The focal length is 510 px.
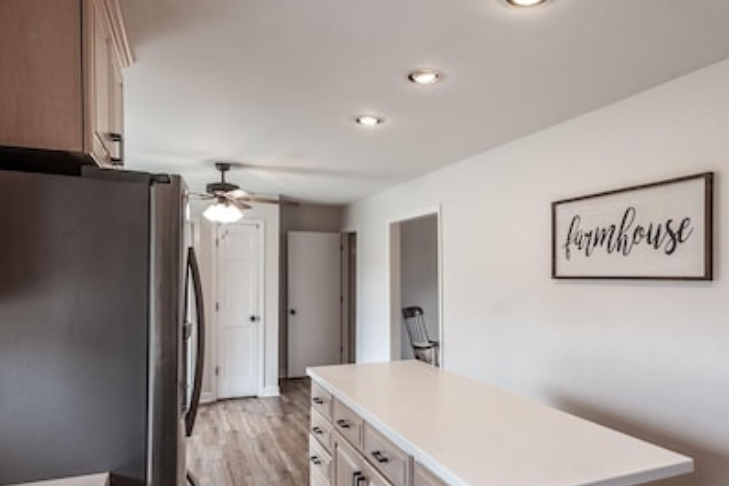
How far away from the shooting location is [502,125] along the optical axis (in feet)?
9.84

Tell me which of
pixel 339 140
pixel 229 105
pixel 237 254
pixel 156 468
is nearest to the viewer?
pixel 156 468

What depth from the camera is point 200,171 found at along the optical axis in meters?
4.59

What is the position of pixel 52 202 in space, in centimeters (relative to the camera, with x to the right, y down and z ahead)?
(-77, -9, 139)

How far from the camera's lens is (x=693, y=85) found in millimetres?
2110

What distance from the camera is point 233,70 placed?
2.33 meters

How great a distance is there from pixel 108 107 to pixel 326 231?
5231 millimetres

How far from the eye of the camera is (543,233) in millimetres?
2990

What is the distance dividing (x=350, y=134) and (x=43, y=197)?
211cm

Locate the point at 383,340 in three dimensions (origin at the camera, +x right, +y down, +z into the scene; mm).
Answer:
(230, 1055, 5457)

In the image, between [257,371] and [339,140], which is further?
[257,371]

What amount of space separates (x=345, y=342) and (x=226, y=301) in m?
1.85

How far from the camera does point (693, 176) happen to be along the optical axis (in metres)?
2.04

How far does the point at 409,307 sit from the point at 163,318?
5.08 m

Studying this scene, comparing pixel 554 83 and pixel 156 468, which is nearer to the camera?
pixel 156 468

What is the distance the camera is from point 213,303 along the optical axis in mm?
5705

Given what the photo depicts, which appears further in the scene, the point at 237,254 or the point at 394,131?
the point at 237,254

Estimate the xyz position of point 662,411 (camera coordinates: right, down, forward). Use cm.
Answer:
(135, 76, 213)

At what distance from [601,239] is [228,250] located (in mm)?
4247

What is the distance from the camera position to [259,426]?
15.4 feet

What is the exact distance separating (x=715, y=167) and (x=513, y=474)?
1590 mm

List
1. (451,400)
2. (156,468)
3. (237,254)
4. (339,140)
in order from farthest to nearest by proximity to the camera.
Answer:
(237,254)
(339,140)
(451,400)
(156,468)

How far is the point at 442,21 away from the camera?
1814 millimetres
